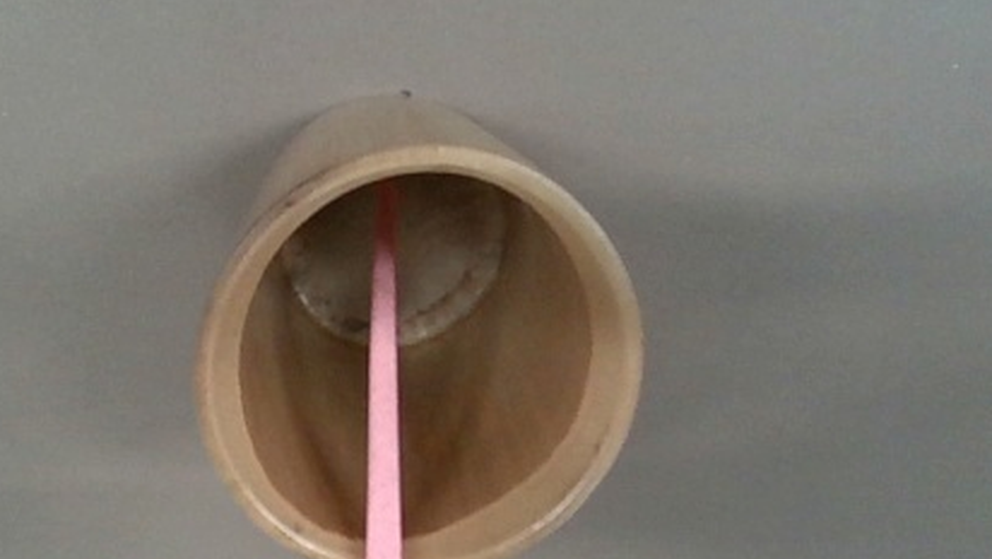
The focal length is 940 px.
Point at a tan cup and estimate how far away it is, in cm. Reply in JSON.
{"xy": [477, 468], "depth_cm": 20.0}
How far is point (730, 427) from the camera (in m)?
0.311
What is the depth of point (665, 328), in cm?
29.8
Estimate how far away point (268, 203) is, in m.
0.180
